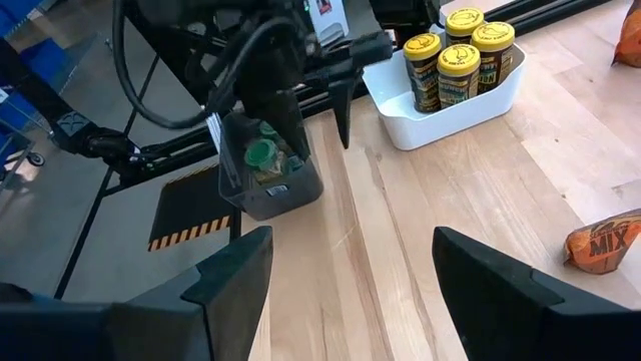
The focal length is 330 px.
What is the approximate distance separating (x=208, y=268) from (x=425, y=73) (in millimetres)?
440

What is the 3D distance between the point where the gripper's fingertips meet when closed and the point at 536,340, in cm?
5.8

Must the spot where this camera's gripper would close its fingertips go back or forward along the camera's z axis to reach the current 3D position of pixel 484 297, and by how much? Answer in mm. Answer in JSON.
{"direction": "back", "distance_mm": 31}

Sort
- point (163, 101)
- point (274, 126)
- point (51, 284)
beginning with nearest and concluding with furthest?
point (274, 126)
point (51, 284)
point (163, 101)

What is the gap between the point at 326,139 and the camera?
560 mm

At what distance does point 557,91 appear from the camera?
0.45 m

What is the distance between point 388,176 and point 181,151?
0.44 metres

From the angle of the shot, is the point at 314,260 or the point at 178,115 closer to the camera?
the point at 314,260

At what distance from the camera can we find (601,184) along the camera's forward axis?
1.186ft

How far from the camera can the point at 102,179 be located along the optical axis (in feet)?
7.94

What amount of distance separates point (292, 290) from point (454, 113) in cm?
31.6

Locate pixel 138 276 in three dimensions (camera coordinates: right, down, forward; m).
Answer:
(-0.950, 0.492, 1.680)

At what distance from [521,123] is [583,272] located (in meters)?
0.21

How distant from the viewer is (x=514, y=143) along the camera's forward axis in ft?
1.41

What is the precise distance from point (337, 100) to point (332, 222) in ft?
0.67

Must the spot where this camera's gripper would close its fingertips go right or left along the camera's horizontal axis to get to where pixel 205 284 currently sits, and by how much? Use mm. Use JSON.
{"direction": "left", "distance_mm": 34}

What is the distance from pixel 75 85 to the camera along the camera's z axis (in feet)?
12.17

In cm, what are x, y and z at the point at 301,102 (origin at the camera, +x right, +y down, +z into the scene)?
(-3.7, -14.8, 61.4)

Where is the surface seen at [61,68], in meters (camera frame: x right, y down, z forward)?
(-2.839, -1.231, 3.520)

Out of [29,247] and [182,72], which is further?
[29,247]

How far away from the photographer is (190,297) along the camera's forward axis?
61mm

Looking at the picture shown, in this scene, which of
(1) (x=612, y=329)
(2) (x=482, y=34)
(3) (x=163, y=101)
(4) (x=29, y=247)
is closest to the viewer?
(1) (x=612, y=329)

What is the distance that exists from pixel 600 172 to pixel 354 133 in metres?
0.33

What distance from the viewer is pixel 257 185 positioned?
1.454 ft

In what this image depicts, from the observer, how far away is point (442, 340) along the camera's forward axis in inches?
12.93

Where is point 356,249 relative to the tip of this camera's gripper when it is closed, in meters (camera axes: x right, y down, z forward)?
(0.034, 0.069, 0.311)

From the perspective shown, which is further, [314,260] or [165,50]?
[165,50]
